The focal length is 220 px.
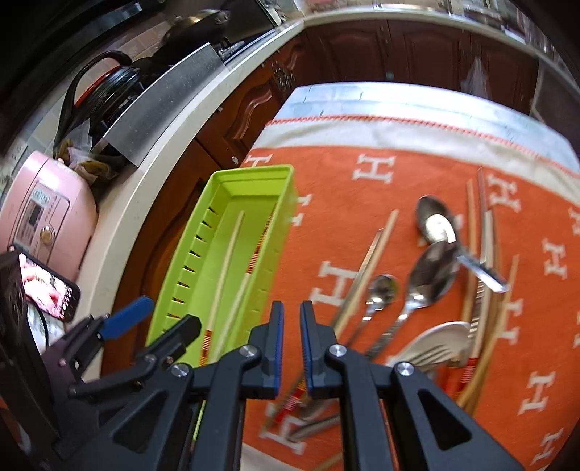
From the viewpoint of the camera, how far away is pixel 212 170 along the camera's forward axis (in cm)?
40.9

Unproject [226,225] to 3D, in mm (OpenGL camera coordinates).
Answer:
(-85, 32, -282)

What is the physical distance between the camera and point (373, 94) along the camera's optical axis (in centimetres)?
30.9

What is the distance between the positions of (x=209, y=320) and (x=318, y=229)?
0.159m

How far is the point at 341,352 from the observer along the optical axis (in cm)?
7.6

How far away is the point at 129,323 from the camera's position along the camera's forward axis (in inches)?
5.69

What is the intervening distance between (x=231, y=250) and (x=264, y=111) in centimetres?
46.2

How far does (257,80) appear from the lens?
45.7 cm

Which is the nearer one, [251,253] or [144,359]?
[144,359]

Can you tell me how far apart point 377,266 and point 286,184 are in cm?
11.9

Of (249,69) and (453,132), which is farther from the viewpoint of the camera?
(249,69)

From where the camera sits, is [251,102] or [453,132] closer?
[453,132]

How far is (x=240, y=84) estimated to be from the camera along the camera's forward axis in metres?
0.401

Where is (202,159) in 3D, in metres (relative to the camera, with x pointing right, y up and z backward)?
(-0.170, 0.174, -0.380)

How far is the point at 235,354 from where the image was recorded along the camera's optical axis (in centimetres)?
7.5

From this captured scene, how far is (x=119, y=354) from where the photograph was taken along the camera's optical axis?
25.8 cm

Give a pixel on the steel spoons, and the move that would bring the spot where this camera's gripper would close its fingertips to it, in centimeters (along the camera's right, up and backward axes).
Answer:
[433,268], offset (12.1, 2.0, -3.2)

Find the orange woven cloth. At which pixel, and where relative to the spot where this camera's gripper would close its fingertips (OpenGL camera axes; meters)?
[363,203], offset (0.077, 0.087, -0.099)

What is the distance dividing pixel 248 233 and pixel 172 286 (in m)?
0.112
